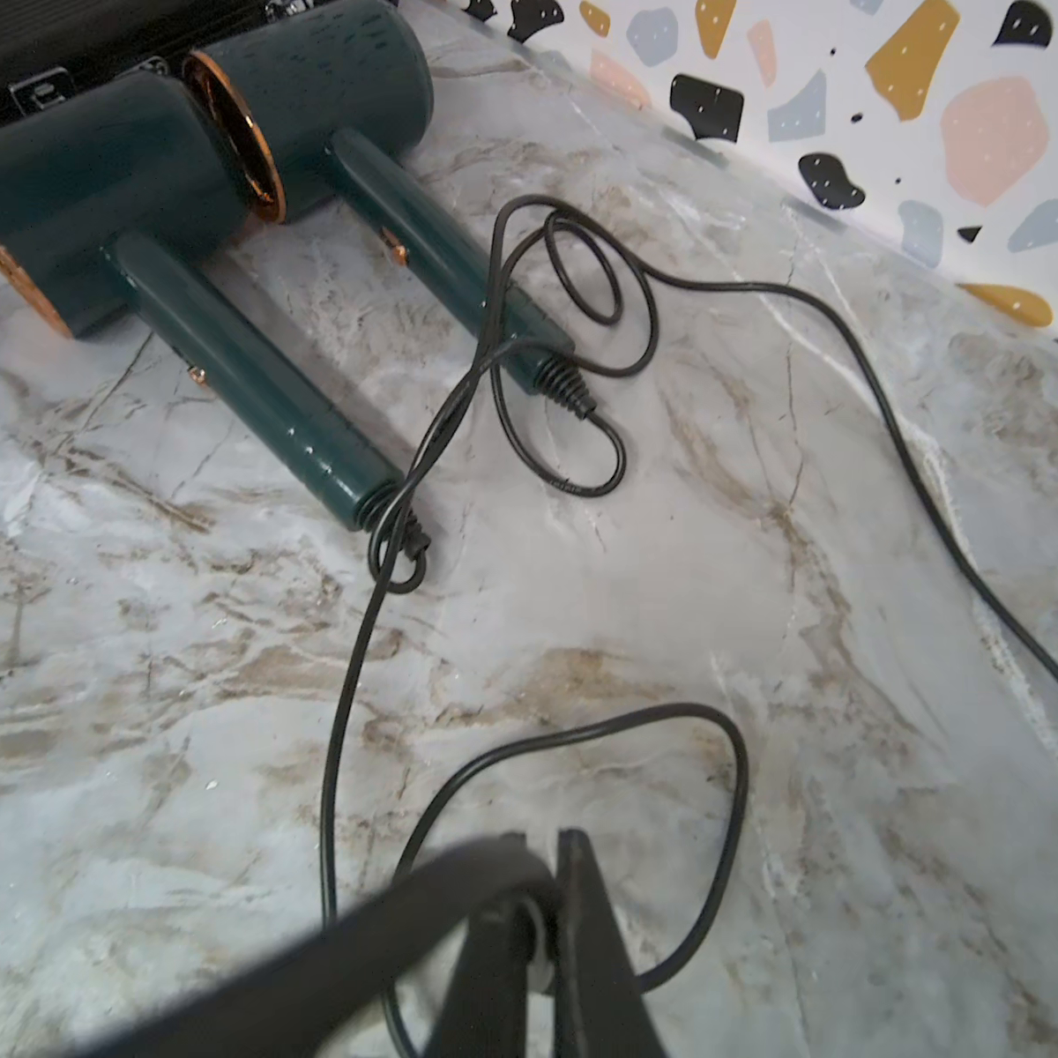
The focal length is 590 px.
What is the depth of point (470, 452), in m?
0.29
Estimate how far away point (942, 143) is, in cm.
35.7
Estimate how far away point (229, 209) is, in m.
0.30
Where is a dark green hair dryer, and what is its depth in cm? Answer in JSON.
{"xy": [99, 192], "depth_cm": 25.9}
